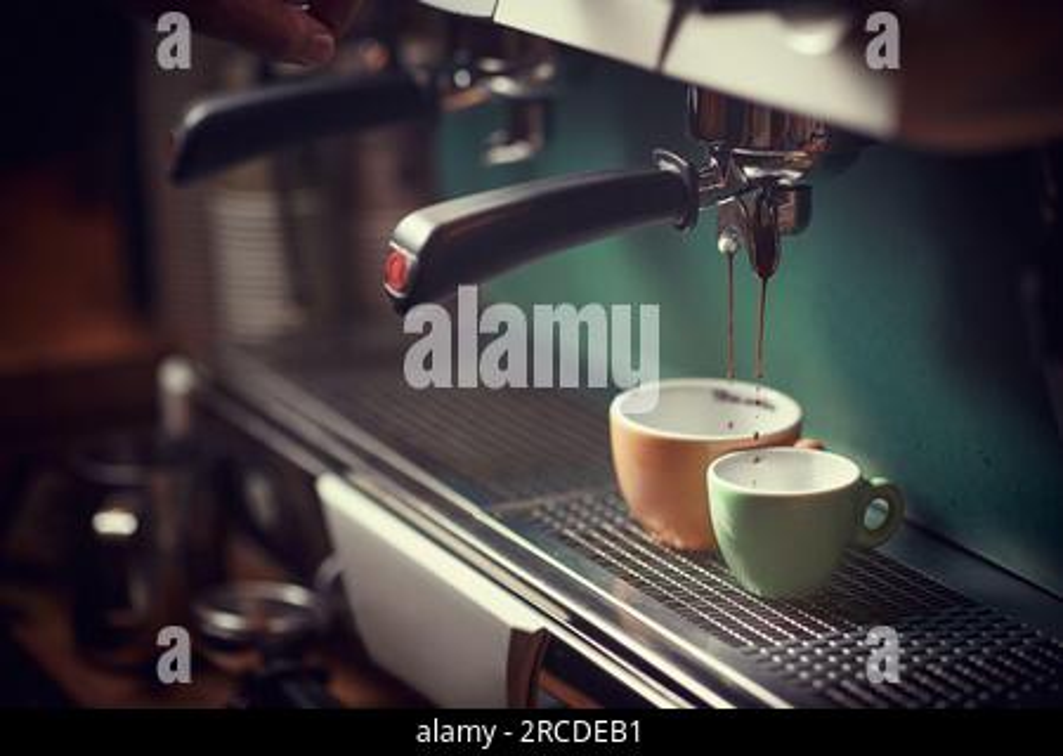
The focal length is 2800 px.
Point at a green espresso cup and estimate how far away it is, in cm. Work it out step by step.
Position in the image: (794, 516)
Endpoints: (712, 520), (903, 509)
Apparent size = sqrt((903 - 712)^2 + (520 - 509)^2) = 191 px
Real size: about 7.4 cm
Distance from the camera = focal length * real size / apparent size = 2800 * 7.4 / 191 = 108.5 cm
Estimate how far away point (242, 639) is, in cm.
128.2
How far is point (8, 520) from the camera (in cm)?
141.8
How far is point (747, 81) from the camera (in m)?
0.935
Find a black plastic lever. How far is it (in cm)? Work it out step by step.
Position in the image: (527, 225)
Endpoints: (386, 268), (695, 178)
Apparent size = sqrt((695 - 386)^2 + (268 - 178)^2) = 322 px
Real size: about 11.8 cm
Distance from the camera = focal length * real size / apparent size = 2800 * 11.8 / 322 = 102.6 cm
